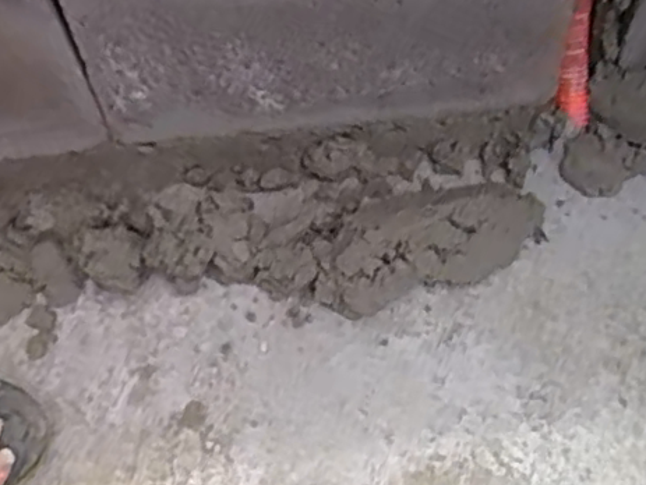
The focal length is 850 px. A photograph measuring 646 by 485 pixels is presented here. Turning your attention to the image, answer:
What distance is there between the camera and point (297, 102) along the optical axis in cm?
72.9

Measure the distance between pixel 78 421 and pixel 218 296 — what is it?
143 mm

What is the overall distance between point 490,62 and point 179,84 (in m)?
0.260

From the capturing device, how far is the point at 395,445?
63.7cm

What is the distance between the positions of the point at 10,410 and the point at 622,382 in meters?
0.465

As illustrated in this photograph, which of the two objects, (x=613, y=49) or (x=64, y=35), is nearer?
(x=64, y=35)

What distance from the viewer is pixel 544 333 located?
677 millimetres

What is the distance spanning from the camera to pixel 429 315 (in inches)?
27.24

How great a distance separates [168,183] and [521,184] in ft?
1.059

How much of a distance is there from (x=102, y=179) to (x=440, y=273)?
12.65 inches

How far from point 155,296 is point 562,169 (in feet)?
1.219

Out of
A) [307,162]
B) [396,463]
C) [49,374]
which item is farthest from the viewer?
[307,162]

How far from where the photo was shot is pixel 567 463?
623 millimetres

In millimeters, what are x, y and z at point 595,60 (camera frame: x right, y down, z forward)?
(244, -164, 744)

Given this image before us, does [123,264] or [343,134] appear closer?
[123,264]

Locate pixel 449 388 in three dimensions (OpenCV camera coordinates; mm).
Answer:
(99, 113, 661)

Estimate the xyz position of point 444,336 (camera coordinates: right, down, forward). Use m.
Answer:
(0.098, 0.076, 0.683)

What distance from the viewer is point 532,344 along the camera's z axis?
0.675 m

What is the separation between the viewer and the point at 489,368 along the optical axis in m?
0.667

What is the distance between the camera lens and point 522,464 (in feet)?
2.047

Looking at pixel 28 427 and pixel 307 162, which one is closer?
pixel 28 427

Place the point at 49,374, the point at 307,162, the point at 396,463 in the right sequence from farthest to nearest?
1. the point at 307,162
2. the point at 49,374
3. the point at 396,463

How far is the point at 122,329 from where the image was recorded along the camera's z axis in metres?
0.709
